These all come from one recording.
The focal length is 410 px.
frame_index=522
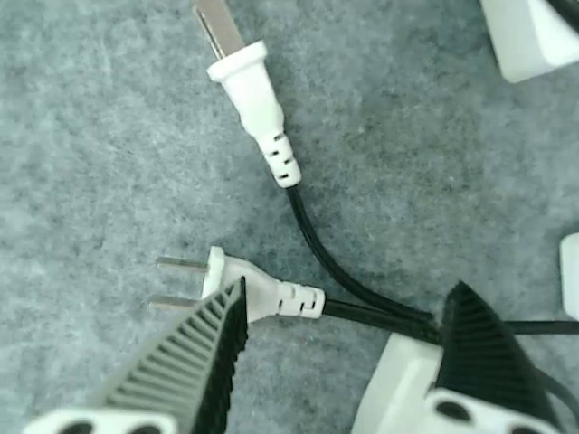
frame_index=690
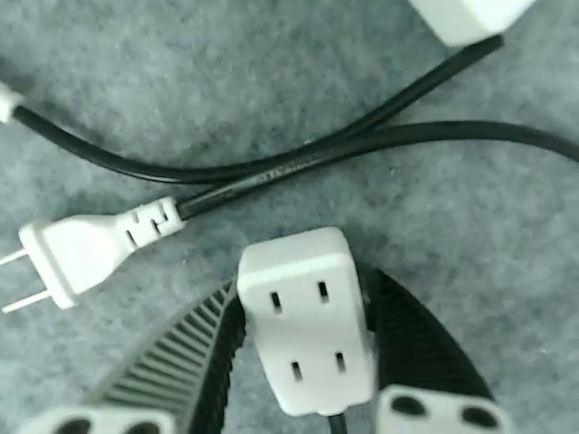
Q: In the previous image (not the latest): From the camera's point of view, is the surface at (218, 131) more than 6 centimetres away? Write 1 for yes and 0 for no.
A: 1
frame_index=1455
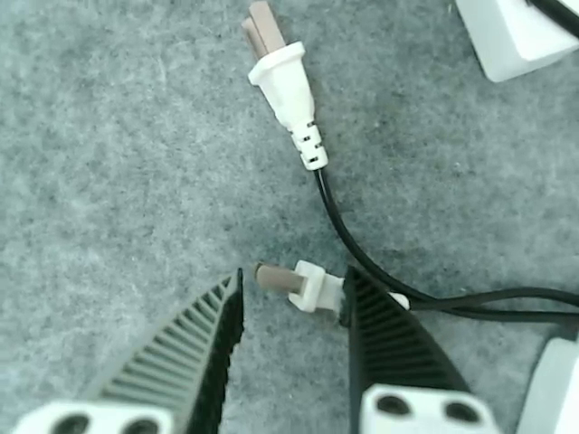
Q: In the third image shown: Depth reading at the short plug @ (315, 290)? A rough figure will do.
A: 12 centimetres
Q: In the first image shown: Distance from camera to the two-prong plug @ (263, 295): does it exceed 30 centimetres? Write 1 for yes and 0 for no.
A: 0
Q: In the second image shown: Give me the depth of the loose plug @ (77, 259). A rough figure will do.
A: 11 centimetres
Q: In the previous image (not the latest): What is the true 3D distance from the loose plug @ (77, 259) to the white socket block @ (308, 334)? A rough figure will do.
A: 6 centimetres
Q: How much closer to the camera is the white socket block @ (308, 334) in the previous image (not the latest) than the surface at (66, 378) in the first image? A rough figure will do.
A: 3 centimetres
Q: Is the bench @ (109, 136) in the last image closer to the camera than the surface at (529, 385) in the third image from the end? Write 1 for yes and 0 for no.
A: 0
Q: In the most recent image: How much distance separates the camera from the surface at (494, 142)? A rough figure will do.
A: 13 centimetres
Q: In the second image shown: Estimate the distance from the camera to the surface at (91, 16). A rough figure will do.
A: 9 centimetres
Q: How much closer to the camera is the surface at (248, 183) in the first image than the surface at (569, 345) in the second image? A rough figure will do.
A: 2 centimetres
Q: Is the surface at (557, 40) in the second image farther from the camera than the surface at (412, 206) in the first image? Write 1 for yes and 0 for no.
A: 0
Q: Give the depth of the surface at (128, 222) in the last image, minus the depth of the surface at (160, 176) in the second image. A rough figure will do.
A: 2 centimetres
